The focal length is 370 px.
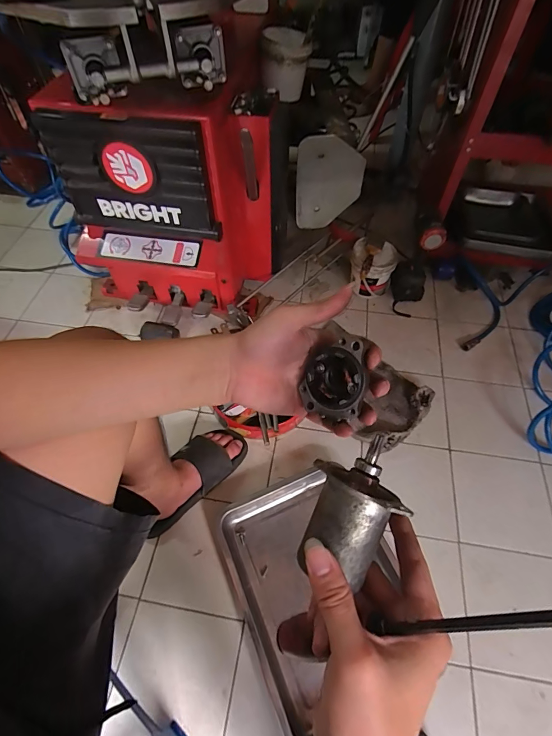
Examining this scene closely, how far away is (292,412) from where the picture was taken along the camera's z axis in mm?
355

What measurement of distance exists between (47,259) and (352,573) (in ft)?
4.239

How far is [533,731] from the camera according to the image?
596mm

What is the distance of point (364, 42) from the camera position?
2.052 metres

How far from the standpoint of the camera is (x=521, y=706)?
61.2 cm

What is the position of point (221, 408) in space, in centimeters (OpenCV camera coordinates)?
(-12.1, 8.9, 82.9)

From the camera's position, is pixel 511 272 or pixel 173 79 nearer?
pixel 173 79

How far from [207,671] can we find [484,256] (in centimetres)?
118.2

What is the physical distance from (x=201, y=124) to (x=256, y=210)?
35.3 cm

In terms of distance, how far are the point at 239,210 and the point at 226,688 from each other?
990 mm

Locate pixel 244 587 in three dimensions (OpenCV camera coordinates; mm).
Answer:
(-60, 414, 706)

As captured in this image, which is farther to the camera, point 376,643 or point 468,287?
point 468,287

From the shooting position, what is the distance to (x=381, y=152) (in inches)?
62.47

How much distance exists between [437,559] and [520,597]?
151 mm

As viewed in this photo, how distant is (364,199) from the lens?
1367mm

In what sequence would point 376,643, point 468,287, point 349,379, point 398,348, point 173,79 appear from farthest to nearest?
point 468,287
point 398,348
point 173,79
point 349,379
point 376,643

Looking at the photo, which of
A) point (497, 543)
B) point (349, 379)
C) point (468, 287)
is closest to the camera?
point (349, 379)

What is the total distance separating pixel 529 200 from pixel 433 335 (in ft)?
2.137

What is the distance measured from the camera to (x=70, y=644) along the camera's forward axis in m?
0.375

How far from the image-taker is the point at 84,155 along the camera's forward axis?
72.4 centimetres

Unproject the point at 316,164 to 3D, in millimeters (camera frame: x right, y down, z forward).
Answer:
(97, -485, 892)

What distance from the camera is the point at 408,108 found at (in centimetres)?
115.7

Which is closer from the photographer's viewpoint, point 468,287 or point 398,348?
point 398,348
